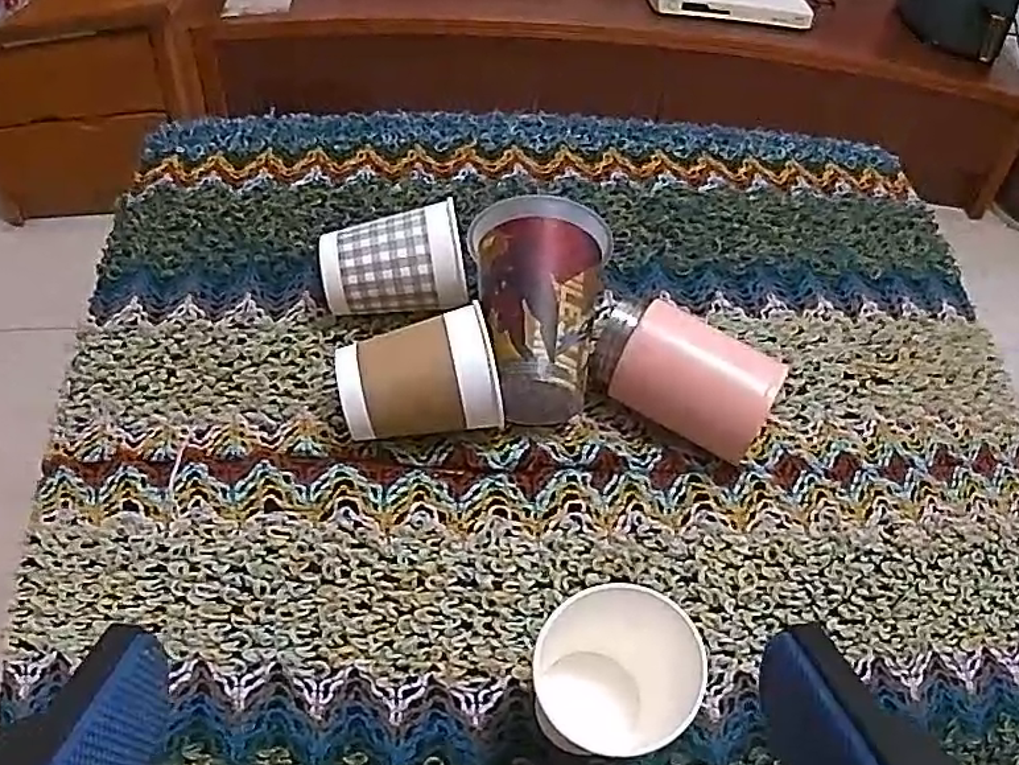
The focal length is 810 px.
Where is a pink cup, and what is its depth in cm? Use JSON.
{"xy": [692, 379], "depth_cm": 42.8}
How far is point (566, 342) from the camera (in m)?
0.436
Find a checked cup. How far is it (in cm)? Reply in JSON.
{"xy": [388, 258], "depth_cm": 47.2}
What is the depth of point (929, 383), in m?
0.497
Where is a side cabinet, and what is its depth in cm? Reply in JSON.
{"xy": [70, 57], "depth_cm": 118.4}
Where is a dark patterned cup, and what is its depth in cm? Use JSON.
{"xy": [541, 304], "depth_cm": 43.9}
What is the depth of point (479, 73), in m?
1.382
